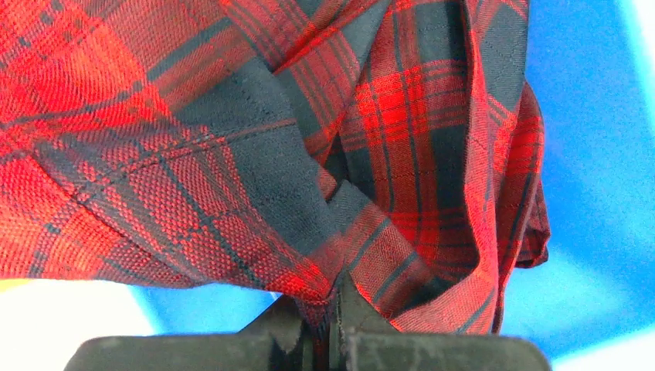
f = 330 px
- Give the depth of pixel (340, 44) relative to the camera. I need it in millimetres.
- 147 mm, roughly.
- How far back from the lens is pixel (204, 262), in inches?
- 3.5 in, roughly.
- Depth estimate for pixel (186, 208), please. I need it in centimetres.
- The camera is 8.7 cm from pixel (186, 208).
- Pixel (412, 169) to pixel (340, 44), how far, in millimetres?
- Roughly 67 mm in a straight line.
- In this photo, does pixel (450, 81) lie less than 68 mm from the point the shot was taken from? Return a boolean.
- false
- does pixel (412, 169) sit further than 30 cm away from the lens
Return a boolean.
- false
